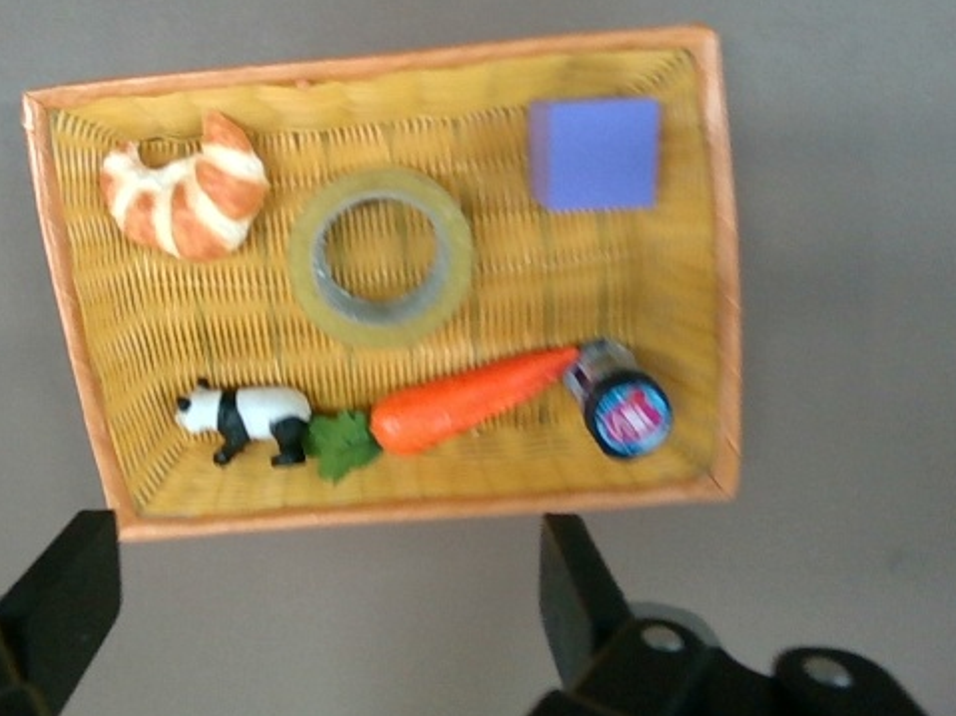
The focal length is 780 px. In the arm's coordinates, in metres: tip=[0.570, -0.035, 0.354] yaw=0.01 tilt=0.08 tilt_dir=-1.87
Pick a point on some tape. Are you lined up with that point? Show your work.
Tape: pixel (360, 322)
Where the gripper would land: (375, 277)
Error right in the image ≈ -0.009 m
Error up in the image ≈ -0.020 m
Image right, in the arm's axes = (cos(yaw), sin(yaw)) = (cos(0.01), sin(0.01)) = (1.000, 0.010)
Image up, in the arm's axes = (-sin(yaw), cos(yaw)) = (-0.010, 1.000)
Move = error right * image right + error up * image up = -0.009 * (1.000, 0.010) + (-0.020) * (-0.010, 1.000) = (-0.009, -0.020) m
New position = tip + move = (0.570, -0.035) + (-0.009, -0.020) = (0.561, -0.055) m
Distance to move = sqrt((-0.009)^2 + (-0.020)^2) = 0.022 m
Lined up (within 0.02 m)? 0.022 >= 0.02, so no
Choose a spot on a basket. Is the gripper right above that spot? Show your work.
Basket: pixel (647, 278)
Where the gripper would land: (375, 277)
Error right in the image ≈ 0.176 m
Error up in the image ≈ -0.002 m
Image right, in the arm's axes = (cos(yaw), sin(yaw)) = (cos(0.01), sin(0.01)) = (1.000, 0.010)
Image up, in the arm's axes = (-sin(yaw), cos(yaw)) = (-0.010, 1.000)
Move = error right * image right + error up * image up = 0.176 * (1.000, 0.010) + (-0.002) * (-0.010, 1.000) = (0.176, 0.000) m
New position = tip + move = (0.570, -0.035) + (0.176, 0.000) = (0.746, -0.035) m
Distance to move = sqrt(0.176^2 + 0.000^2) = 0.176 m
Lined up (within 0.02 m)? 0.176 >= 0.02, so no
